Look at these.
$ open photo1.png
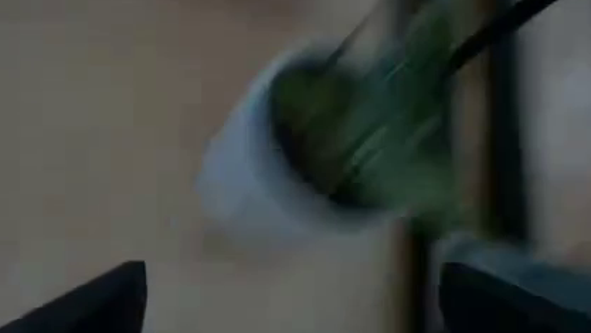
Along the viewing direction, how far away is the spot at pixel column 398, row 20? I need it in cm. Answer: 28.3 centimeters.
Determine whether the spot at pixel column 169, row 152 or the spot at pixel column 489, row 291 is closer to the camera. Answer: The spot at pixel column 489, row 291.
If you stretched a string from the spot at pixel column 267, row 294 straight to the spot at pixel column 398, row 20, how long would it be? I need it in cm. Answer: 17.7 centimeters.
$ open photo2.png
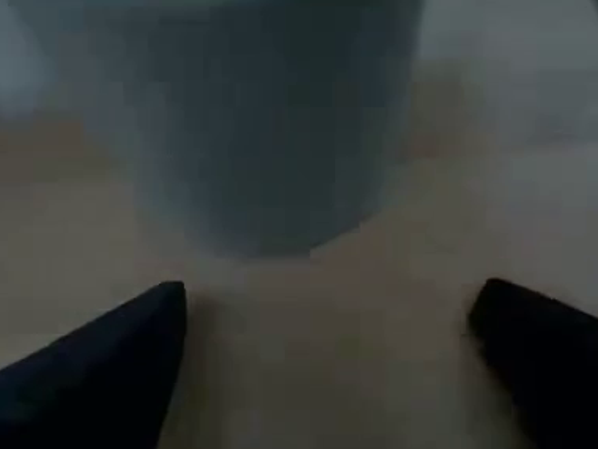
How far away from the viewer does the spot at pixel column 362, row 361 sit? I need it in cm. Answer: 10.4 centimeters.
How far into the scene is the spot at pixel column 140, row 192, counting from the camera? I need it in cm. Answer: 12.1 centimeters.
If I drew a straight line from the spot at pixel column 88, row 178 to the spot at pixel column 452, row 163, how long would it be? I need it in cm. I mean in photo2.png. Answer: 9.4 centimeters.
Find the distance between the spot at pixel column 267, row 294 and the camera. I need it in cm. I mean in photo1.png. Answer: 21.1 centimeters.
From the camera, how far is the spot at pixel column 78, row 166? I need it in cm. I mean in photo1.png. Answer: 19.4 centimeters.
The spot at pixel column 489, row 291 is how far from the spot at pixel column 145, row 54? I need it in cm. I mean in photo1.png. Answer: 18.6 centimeters.
